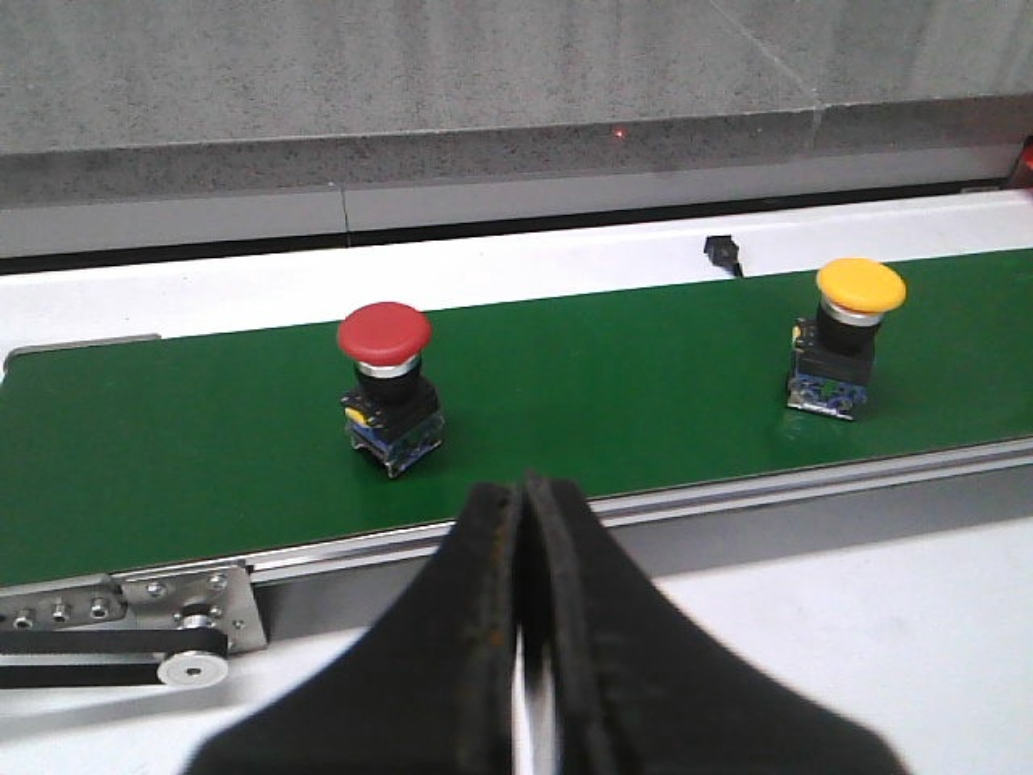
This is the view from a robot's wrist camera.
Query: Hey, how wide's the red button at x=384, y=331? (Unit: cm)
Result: 3.8 cm
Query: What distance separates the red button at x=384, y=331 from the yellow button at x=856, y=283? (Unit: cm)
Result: 22.0 cm
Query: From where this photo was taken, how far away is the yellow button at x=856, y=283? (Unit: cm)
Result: 37.3 cm
